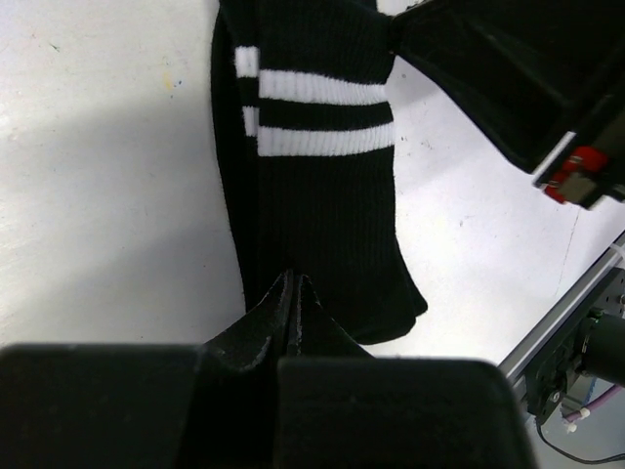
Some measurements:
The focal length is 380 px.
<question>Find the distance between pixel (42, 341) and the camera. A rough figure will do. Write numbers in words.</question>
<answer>Twelve centimetres</answer>
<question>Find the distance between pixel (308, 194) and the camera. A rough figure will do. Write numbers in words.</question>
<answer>Sixteen centimetres</answer>
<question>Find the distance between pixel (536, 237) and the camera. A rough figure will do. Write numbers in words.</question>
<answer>Thirty-one centimetres</answer>
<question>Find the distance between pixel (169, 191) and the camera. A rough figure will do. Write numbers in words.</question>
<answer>Fourteen centimetres</answer>
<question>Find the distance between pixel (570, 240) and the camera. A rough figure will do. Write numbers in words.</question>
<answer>Thirty-five centimetres</answer>
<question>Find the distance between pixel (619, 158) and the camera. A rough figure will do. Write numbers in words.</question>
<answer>Ten centimetres</answer>
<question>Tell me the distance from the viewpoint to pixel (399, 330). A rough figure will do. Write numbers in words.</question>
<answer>Twenty-two centimetres</answer>
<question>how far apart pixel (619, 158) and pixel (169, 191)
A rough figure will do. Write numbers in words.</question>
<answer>Fourteen centimetres</answer>
